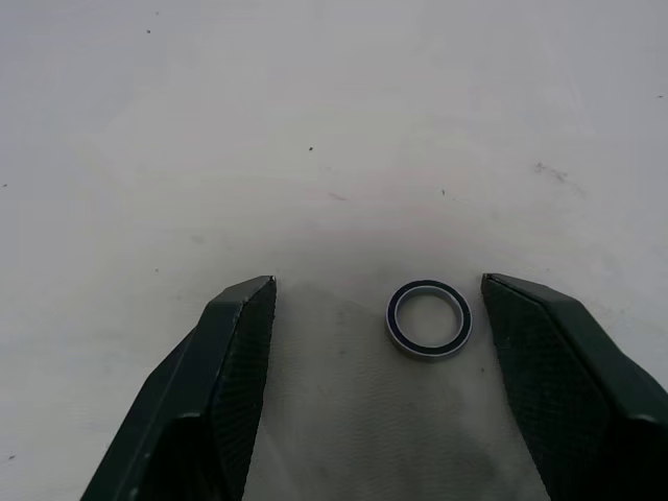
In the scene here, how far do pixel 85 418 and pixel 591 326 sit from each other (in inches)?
4.23

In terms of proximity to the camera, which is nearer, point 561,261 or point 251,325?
point 251,325

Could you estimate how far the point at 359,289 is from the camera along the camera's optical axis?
106 mm

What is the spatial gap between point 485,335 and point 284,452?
0.177 feet

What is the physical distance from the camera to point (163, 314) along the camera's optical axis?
105mm

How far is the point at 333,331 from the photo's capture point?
0.333ft

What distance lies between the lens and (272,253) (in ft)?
0.368

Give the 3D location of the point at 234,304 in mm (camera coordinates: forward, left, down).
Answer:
(75, 18, 10)

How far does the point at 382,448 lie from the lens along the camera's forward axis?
0.089 meters

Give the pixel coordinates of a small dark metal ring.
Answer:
(429, 319)

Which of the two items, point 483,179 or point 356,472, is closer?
point 356,472

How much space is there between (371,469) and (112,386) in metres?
0.063

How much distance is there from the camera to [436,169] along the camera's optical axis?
0.122m

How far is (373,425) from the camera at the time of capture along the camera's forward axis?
0.299 feet

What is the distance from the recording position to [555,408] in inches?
2.71

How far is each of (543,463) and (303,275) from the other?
0.218ft

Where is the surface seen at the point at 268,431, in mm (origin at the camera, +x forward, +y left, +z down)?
(92, 15, 41)
